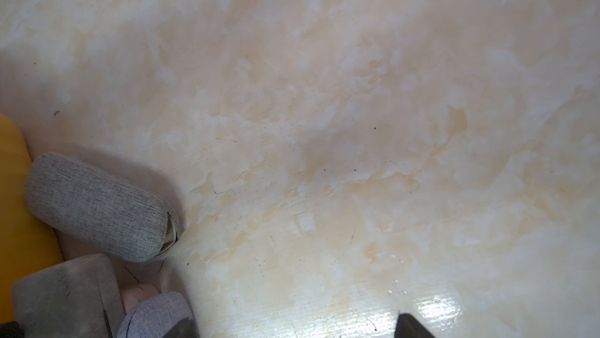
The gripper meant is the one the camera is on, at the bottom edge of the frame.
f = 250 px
depth reading for the grey woven oval case near (89,203): 0.21m
approach-axis distance from the jaw tips to the grey fabric case near (68,304): 0.07m
the grey woven oval case near (89,203) left-right relation to gripper: Left
